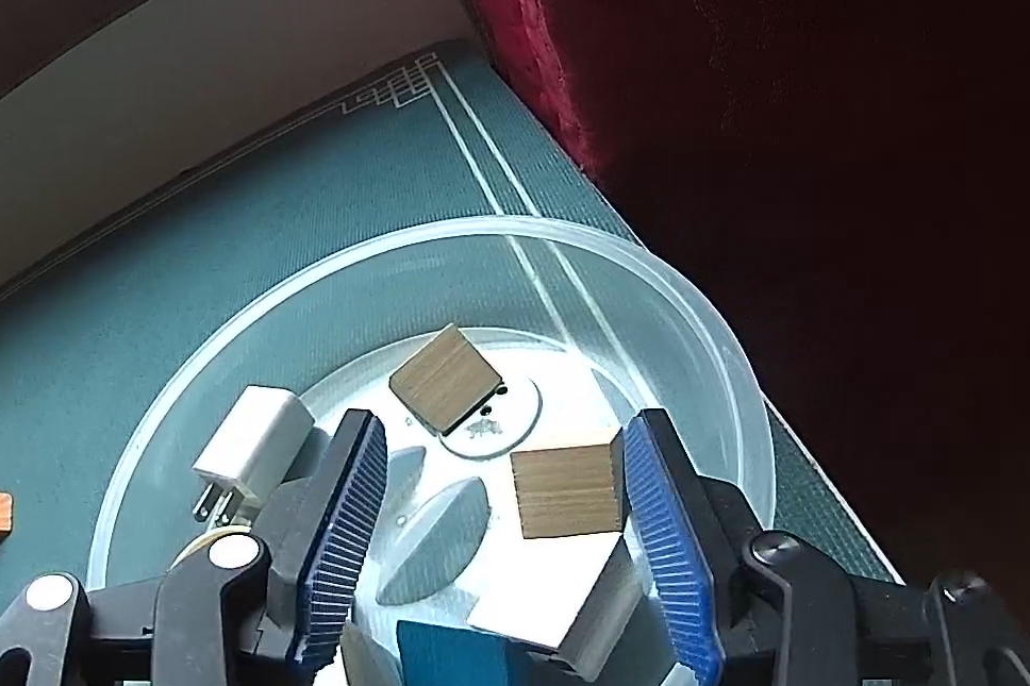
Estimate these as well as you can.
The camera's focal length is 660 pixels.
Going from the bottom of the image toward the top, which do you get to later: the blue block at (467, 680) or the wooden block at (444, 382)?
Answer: The wooden block
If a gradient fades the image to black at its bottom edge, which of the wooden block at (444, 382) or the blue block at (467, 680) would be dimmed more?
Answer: The blue block
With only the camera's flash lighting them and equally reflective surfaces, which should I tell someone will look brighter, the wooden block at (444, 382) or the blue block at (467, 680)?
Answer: The blue block
